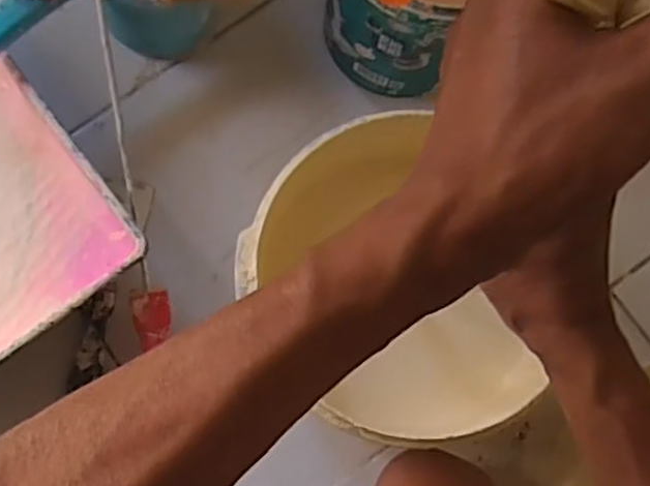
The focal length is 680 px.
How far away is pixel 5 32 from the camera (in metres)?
0.53

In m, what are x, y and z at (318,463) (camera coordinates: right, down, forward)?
(-0.008, 0.202, 0.609)

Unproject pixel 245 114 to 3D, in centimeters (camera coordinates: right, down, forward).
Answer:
(-8.2, -12.3, 68.2)

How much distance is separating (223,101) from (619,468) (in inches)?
19.71

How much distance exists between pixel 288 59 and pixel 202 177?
0.482 feet

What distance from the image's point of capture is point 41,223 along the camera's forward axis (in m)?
0.55

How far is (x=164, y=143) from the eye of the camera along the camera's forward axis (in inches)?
25.78

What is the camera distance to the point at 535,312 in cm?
32.9

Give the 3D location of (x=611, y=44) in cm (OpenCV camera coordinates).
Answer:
(7.1, -5.0, 19.7)

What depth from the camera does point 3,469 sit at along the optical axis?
166mm

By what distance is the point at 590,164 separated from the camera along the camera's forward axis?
7.62 inches

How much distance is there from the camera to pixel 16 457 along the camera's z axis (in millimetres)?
168

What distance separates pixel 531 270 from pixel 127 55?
471 mm

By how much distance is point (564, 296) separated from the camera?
0.32 meters

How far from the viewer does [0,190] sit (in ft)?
1.84

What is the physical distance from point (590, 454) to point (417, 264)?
176 mm
